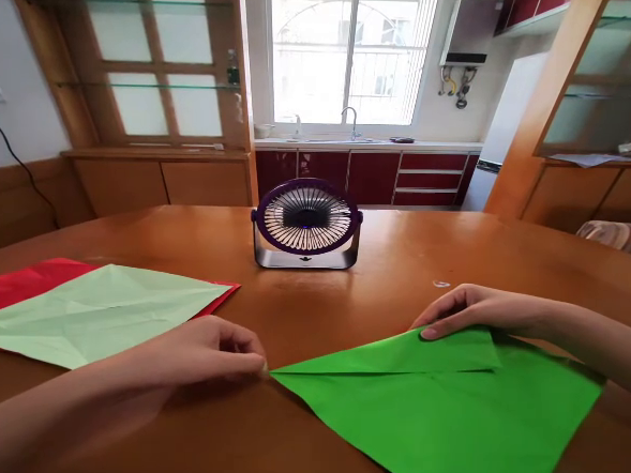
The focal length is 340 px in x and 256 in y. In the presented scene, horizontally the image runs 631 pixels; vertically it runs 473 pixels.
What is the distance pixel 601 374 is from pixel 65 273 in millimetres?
649

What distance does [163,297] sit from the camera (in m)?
0.429

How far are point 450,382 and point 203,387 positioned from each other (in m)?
0.226

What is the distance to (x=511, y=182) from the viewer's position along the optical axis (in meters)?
1.962

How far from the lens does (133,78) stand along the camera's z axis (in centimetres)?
182.3

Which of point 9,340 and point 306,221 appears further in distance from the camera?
point 306,221

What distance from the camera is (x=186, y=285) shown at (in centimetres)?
46.3

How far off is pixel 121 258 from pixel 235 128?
1.536 metres

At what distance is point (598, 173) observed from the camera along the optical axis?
1.844 metres

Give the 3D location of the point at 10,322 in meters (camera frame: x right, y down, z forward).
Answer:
(-0.343, 0.129, 0.363)

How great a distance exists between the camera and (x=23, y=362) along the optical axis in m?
0.299

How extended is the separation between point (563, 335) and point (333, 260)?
329 mm

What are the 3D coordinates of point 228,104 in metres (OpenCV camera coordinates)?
(-0.434, -0.860, 1.843)

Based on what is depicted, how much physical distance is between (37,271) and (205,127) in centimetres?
181.6

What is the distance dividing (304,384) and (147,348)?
5.43 inches

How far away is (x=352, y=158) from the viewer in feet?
10.019

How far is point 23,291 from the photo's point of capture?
16.85 inches

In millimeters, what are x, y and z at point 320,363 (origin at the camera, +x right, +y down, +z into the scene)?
(5, 155, 294)

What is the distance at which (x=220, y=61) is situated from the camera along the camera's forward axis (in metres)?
1.721
